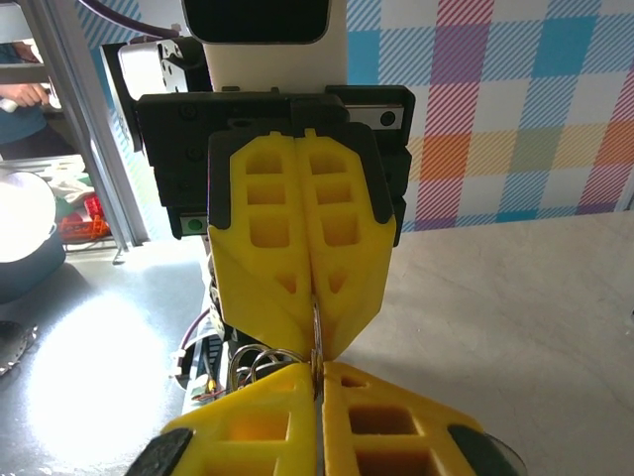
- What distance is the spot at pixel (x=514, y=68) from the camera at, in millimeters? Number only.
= 639
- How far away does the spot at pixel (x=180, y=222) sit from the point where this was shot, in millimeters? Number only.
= 161
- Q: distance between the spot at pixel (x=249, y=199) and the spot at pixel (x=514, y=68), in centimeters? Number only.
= 69.2
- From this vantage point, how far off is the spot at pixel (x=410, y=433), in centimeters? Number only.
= 6.6
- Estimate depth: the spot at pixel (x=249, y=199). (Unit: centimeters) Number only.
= 10.8
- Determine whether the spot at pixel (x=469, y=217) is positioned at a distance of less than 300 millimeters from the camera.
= No
